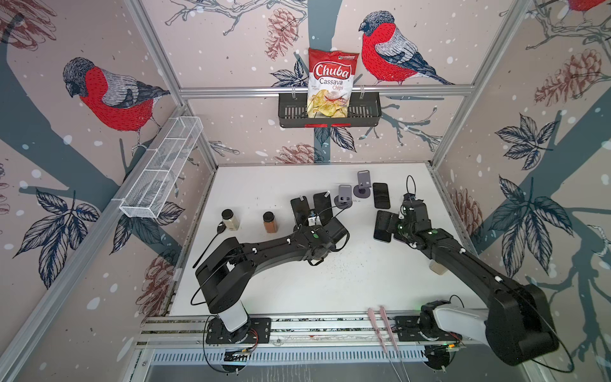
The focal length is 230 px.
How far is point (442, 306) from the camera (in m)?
0.664
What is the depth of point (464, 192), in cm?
103.9
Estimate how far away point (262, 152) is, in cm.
122.5
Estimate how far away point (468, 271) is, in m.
0.503
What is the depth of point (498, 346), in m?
0.432
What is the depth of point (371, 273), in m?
0.861
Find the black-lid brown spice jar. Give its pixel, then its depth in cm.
(269, 217), 90.8 cm
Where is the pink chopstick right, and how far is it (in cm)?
(383, 311), 79.4 cm
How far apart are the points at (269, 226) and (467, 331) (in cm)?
69.3
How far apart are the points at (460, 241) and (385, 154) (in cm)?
52.8
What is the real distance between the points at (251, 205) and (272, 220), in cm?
20.6
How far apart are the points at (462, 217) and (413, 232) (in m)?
0.539
